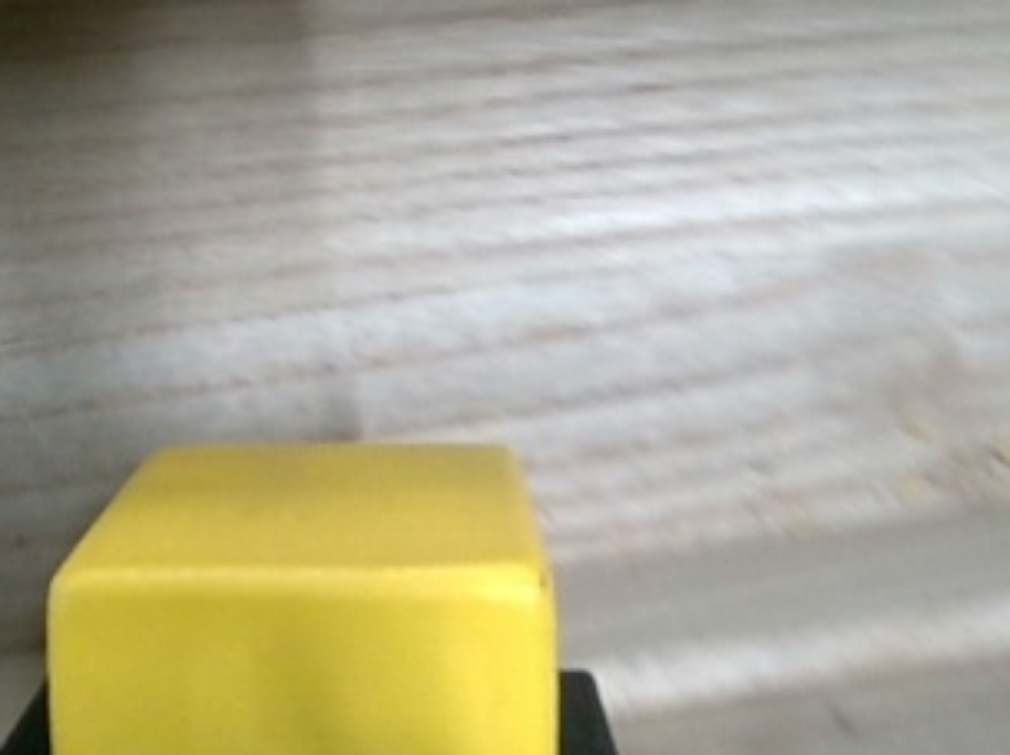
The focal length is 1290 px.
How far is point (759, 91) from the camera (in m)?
0.226
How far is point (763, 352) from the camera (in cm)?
23.3
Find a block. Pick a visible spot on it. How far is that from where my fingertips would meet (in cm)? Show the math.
Where the fingertips would meet: at (331, 740), depth ≈ 16.4 cm
Block: at (303, 733), depth ≈ 12.4 cm
Ahead = object depth - fingertip depth = 12.4 - 16.4 = -4.0 cm
Right of the fingertips ≈ 0.0 cm
Down from the fingertips ≈ -1.5 cm
Total distance = √(ahead² + right² + down²) = √((-4.0)² + 0.0² + (-1.5)²) = 4.3 cm
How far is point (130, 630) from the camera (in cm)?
12.3
